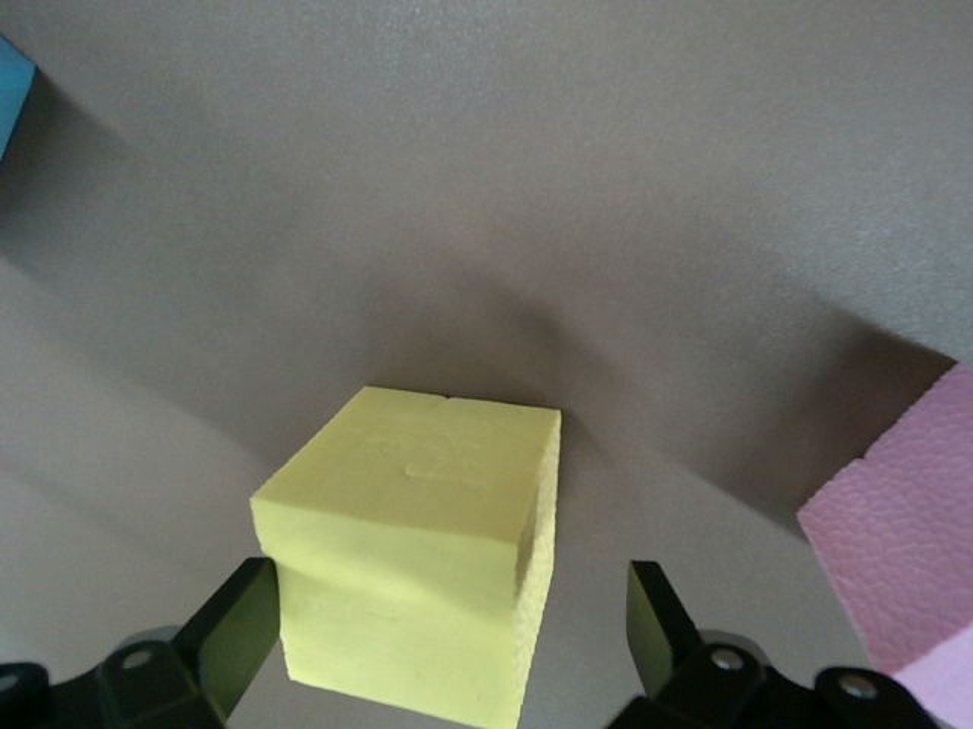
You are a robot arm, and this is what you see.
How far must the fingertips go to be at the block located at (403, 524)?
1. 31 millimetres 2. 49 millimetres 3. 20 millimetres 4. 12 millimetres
2.
